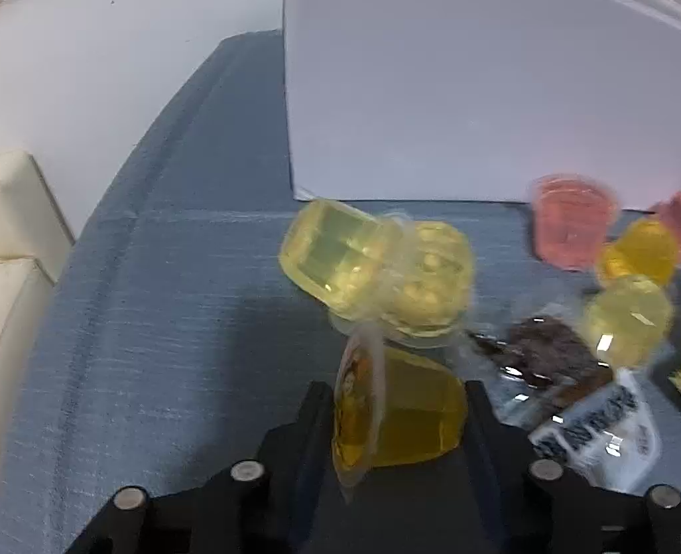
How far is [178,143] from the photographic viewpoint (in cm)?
23.4

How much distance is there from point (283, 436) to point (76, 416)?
0.098 meters

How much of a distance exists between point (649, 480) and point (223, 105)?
321 millimetres

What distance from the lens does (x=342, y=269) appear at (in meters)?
0.133

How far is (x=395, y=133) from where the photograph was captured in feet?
0.541

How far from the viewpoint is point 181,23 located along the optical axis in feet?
1.283

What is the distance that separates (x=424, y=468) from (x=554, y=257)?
11.1 cm

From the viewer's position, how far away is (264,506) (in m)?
0.071

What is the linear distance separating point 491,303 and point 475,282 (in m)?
0.012

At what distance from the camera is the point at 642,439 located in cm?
11.0

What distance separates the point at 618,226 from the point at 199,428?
229mm

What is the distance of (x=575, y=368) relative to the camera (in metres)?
0.126

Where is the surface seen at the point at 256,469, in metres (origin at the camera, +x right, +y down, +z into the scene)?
(-0.018, 0.040, 0.077)

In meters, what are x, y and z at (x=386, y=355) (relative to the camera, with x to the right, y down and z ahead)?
(0.012, 0.021, 0.106)

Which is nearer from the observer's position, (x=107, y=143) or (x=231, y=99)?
(x=231, y=99)

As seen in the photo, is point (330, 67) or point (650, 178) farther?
point (650, 178)

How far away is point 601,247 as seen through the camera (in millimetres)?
163

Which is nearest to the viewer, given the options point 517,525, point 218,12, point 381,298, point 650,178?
point 517,525

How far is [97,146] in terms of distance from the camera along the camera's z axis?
51.8 cm

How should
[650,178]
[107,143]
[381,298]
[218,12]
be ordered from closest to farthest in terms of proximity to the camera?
[381,298], [650,178], [218,12], [107,143]

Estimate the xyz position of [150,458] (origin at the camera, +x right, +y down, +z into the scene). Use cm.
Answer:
(-6.7, 6.1, 12.0)

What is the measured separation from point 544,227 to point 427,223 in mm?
64

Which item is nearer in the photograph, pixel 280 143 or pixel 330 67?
pixel 330 67
